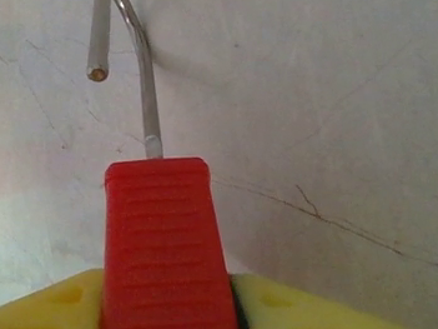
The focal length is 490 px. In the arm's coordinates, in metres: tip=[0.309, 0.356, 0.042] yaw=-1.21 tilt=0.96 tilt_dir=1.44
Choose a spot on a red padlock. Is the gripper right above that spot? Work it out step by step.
Red padlock: pixel (172, 300)
Spot straight below the gripper: (274, 262)
Offset right in the image ≈ 0.014 m (measured parallel to the ground, though from here the point appears left of the landing spot)
Offset up in the image ≈ 0.008 m (measured parallel to the ground, though from here the point appears below the landing spot)
Image right, in the arm's axes = (cos(yaw), sin(yaw)) = (cos(-1.21), sin(-1.21)) = (0.353, -0.936)
Image up, in the arm's axes = (-sin(yaw), cos(yaw)) = (0.936, 0.353)
Move = offset right * image right + offset up * image up = 0.014 * (0.353, -0.936) + 0.008 * (0.936, 0.353) = (0.012, -0.010) m
New position = tip + move = (0.309, 0.356) + (0.012, -0.010) = (0.321, 0.346) m
Length of the move = sqrt(0.012^2 + (-0.010)^2) = 0.016 m
Lined up (within 0.02 m)? 0.016 < 0.02, so yes
